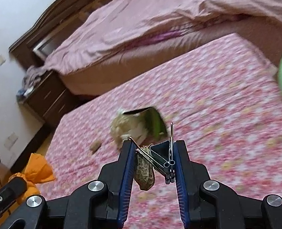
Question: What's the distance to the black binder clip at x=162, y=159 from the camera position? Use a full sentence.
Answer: Looking through the camera, the black binder clip at x=162, y=159 is about 11.7 cm away.

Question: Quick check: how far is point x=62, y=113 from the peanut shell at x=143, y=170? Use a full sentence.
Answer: Measured point to point, point x=62, y=113 and the peanut shell at x=143, y=170 are 191.9 cm apart.

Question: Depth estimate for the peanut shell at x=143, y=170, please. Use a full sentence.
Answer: The camera depth at the peanut shell at x=143, y=170 is 12.0 cm.

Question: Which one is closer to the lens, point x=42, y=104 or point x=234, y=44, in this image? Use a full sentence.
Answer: Of point x=234, y=44 and point x=42, y=104, the one nearer the lens is point x=234, y=44.

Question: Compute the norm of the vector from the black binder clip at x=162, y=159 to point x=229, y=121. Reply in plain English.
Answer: Straight-line distance, the black binder clip at x=162, y=159 to point x=229, y=121: 19.2 cm.

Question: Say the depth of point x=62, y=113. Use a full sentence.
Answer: The distance from the camera to point x=62, y=113 is 188.6 cm.

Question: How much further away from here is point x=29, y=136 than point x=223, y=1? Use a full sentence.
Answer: The depth gap between point x=223, y=1 and the farther point x=29, y=136 is 134.0 cm.

